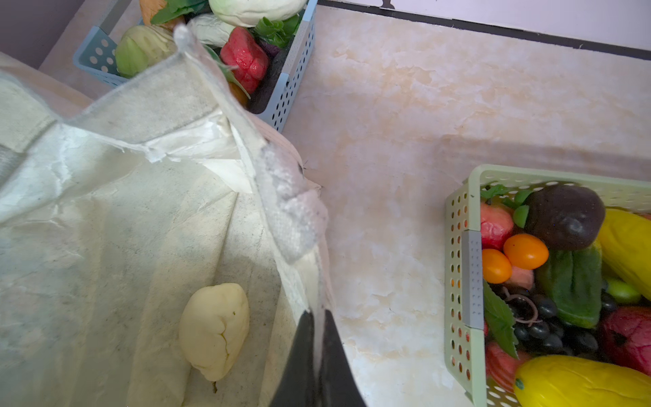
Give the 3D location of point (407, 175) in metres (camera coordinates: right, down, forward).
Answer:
(0.127, -0.025, 0.319)

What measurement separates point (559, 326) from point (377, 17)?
1.518 feet

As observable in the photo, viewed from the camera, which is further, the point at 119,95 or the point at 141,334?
the point at 141,334

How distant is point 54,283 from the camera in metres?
0.16

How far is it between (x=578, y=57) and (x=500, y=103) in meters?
0.15

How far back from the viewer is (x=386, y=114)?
0.35 metres

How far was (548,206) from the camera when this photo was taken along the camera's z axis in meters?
0.22

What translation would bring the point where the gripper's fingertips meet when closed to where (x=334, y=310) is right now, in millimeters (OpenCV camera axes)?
(23, 84, 186)

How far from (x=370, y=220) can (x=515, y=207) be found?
15.7cm

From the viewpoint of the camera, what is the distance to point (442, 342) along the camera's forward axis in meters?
0.26

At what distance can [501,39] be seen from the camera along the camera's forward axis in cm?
36.7

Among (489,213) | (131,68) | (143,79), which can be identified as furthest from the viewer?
(131,68)

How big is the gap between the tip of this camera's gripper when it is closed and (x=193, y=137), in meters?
0.10

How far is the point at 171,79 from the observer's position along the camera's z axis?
85mm

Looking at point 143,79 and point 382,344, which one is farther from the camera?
point 382,344

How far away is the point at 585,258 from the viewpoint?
0.22 meters

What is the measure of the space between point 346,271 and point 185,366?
209 mm

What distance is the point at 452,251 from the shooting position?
26.7cm

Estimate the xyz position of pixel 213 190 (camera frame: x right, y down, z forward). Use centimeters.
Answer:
(-12.8, -0.4, 28.4)

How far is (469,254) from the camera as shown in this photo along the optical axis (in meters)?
0.21

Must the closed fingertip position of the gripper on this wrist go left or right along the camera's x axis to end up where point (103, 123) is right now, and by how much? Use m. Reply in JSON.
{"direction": "left", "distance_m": 0.088}

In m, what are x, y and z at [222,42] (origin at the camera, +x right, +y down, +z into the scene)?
(-0.143, -0.216, 0.346)

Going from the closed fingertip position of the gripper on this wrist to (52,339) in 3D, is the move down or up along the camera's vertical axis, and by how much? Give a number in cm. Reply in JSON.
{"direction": "down", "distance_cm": 4.3}

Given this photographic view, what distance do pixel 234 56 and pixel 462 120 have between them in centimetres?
32.9

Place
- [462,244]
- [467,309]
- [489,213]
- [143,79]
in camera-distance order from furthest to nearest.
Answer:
[489,213], [462,244], [467,309], [143,79]

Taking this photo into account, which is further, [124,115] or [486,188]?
[486,188]

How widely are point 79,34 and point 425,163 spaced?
671 mm
